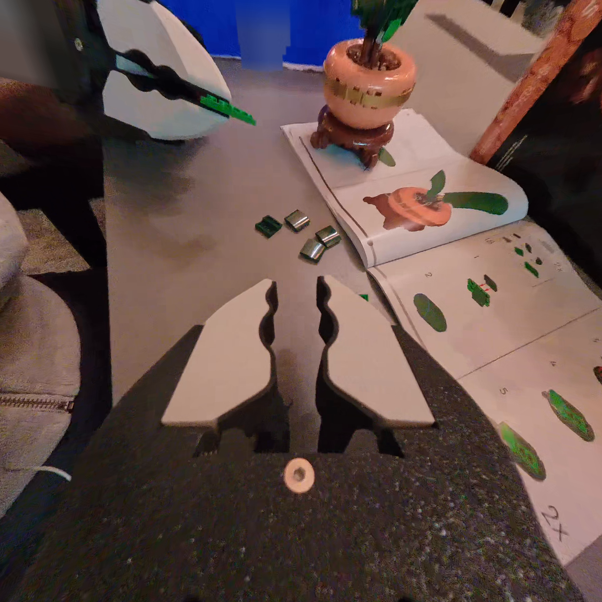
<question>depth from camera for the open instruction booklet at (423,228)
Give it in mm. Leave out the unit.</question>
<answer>213</answer>
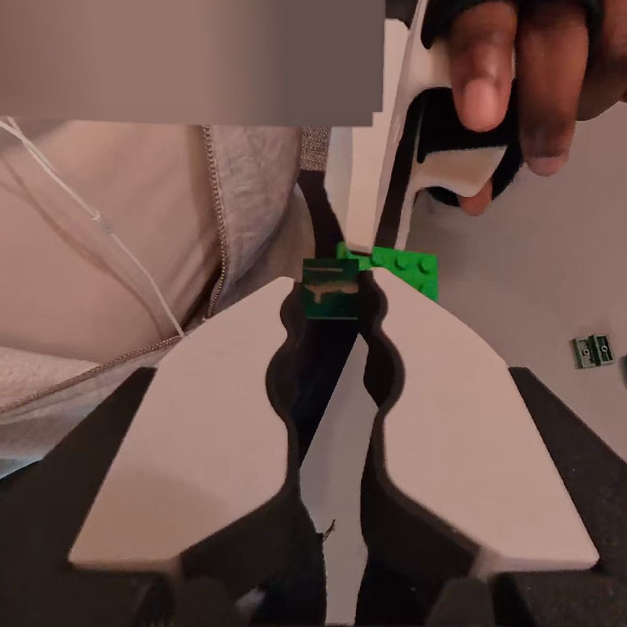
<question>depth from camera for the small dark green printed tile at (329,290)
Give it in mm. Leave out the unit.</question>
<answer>141</answer>
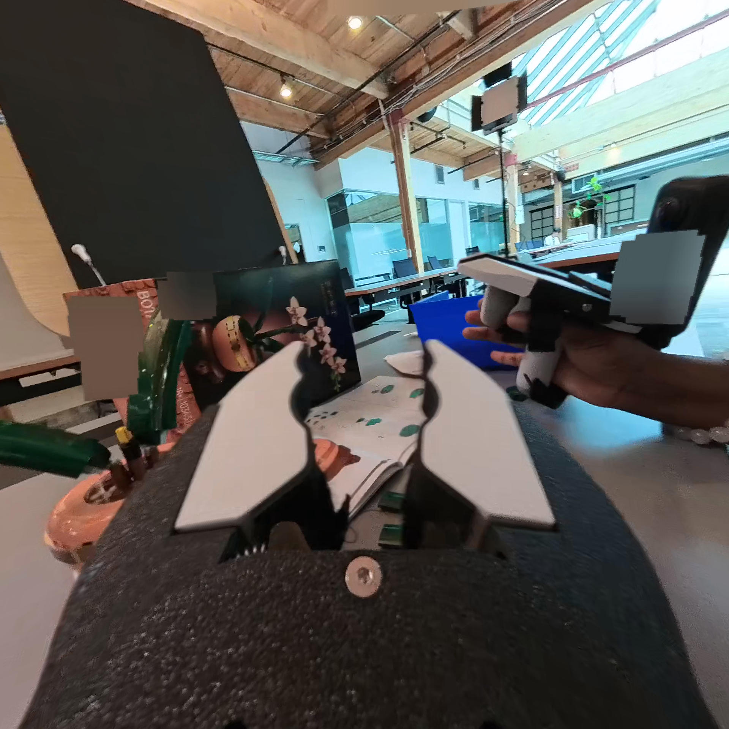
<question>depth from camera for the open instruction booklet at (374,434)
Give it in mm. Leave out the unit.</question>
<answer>311</answer>
